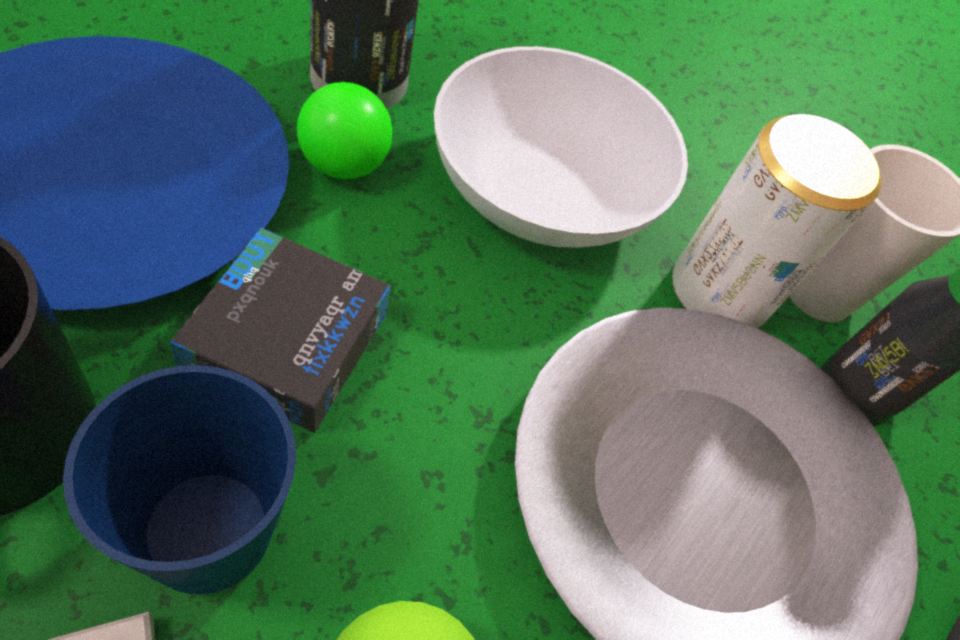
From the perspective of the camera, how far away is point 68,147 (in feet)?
1.485

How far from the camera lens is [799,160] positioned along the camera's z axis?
38.3 centimetres

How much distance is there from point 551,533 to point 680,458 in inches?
3.65

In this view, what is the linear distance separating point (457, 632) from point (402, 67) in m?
0.358

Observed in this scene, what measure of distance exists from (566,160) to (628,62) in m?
0.136

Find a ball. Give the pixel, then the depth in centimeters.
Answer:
(344, 130), 44.0 centimeters

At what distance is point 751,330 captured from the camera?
1.481 feet

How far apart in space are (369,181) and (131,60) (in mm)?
167

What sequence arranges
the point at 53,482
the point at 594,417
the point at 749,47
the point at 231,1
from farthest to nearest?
the point at 749,47 > the point at 231,1 > the point at 594,417 > the point at 53,482

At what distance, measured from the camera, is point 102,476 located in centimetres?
30.0

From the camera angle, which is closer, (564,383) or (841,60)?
(564,383)

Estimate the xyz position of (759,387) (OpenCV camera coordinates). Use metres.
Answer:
(0.161, 0.039, 0.442)

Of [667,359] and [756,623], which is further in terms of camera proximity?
[667,359]

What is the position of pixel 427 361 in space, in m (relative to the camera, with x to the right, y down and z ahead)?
(-0.029, 0.023, 0.423)

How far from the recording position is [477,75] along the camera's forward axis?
1.643 ft

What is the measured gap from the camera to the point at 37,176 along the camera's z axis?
1.434 feet

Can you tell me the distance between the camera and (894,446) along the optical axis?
44.9 centimetres

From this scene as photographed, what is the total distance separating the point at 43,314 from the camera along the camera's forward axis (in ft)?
0.975
